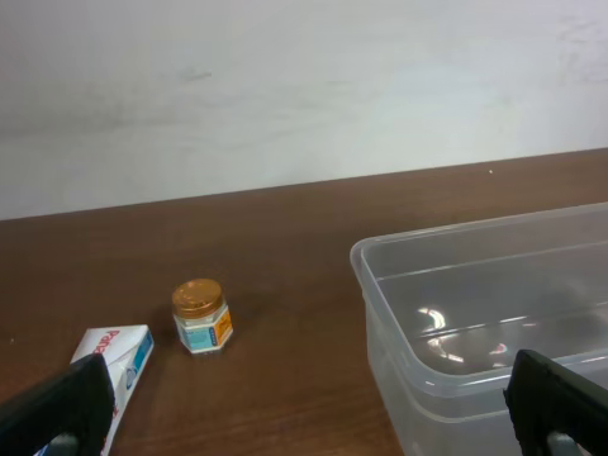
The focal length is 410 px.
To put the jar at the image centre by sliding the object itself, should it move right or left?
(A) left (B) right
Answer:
B
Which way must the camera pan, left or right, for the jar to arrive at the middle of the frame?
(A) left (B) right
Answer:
A
